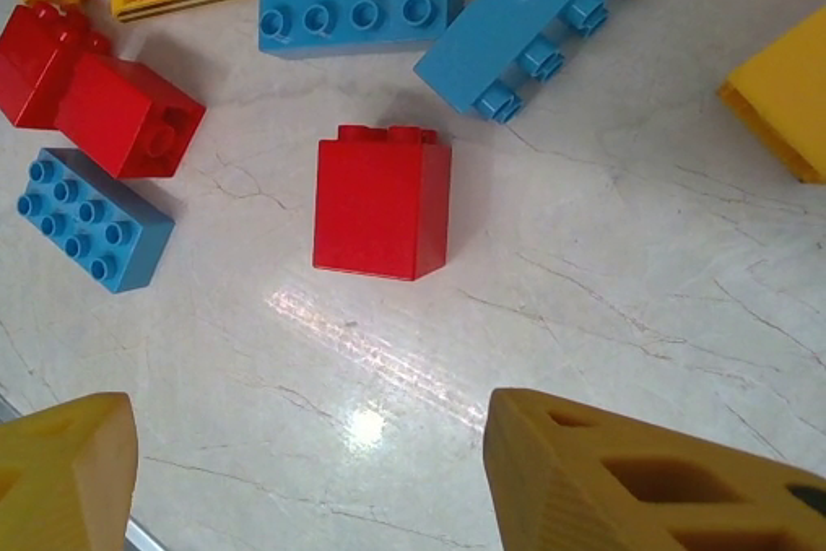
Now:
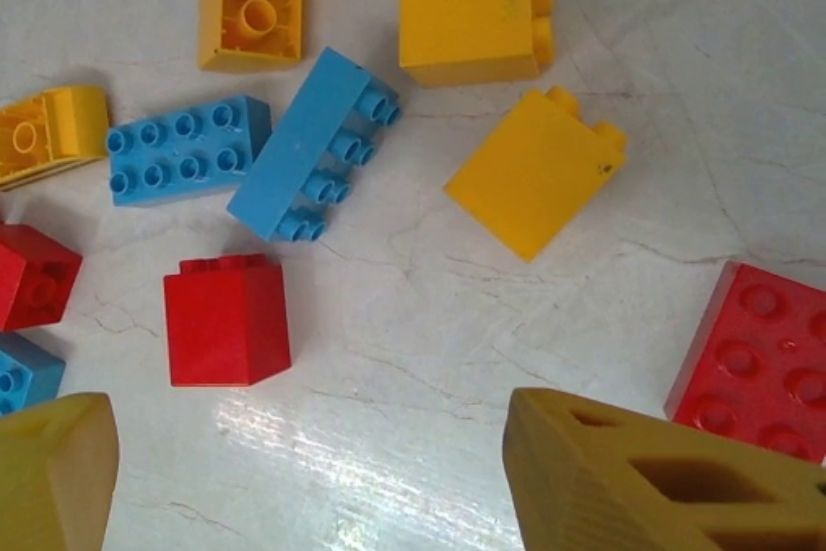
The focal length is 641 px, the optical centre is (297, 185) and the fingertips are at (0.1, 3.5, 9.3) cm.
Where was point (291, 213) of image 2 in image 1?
[499, 85]
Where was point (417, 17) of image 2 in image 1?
out of view
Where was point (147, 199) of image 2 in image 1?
[302, 47]
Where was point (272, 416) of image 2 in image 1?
[412, 316]
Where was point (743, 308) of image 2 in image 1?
out of view
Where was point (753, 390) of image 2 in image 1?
out of view
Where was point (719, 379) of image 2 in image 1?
out of view
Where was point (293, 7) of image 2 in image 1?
out of view
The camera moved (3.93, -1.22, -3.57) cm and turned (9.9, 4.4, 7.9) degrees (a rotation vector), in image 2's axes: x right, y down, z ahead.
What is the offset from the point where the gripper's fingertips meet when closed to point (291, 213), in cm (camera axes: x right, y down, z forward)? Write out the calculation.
Same point in image 1: (499, 85)
Lens distortion: small
Corrected for the turn = (499, 85) rotated by (-9.9, -4.4, -7.9) degrees = (436, 175)
Parallax in x = 436 − 291 = 145 px
Pixels from centre = 436 − 297 = 139 px
Depth = (focal length × move right − pixels from centre × move ahead) ÷ parallax = (641 × 3.93 − 139 × (-3.57)) ÷ 145 = (2519.13 − (-496.23)) ÷ 145 = 3015.36 ÷ 145 = 20.8 cm
Right of the camera = (x − centre x) × depth ÷ focal length = (291 − 297) × 20.8 ÷ 641 = -0.2 cm
Down from the camera = (y − centre y) × depth ÷ focal length = (213 − 185) × 20.8 ÷ 641 = 0.9 cm
From the fingertips = (right, down, depth) − fingertips = (-0.2, 0.9, 20.8) − (0.1, 3.5, 9.3) = (-0.3, -2.6, 11.5) cm
Between the fingers? no
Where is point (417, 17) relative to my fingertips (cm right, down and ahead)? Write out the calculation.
Same point in image 1: out of view, so can't triangulate
Estimated depth ≈ 19.2 cm
Right of the camera = (x − centre x) × depth ÷ focal length = (417 − 297) × 19.2 ÷ 641 = 3.6 cm
Down from the camera = (y − centre y) × depth ÷ focal length = (17 − 185) × 19.2 ÷ 641 = -5.0 cm
From the fingertips = (right, down, depth) − fingertips = (3.6, -5.0, 19.2) − (0.1, 3.5, 9.3) = (3.5, -8.5, 9.9) cm
Between the fingers? no
